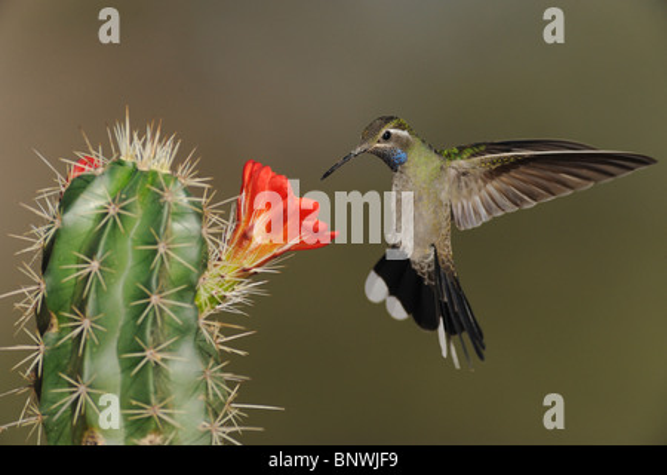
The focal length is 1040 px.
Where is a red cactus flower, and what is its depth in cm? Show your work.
Pixel: (271, 220)
Endpoints: (242, 184), (301, 250)
Apparent size = √((301 - 242)² + (250 - 184)²) = 89 px
Actual size ≈ 3.0 cm
Distance = focal length × actual size / apparent size = 1040 × 3.0 / 89 = 35.1 cm
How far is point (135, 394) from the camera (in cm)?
32.5
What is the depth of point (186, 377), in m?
0.328
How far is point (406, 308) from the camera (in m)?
0.437
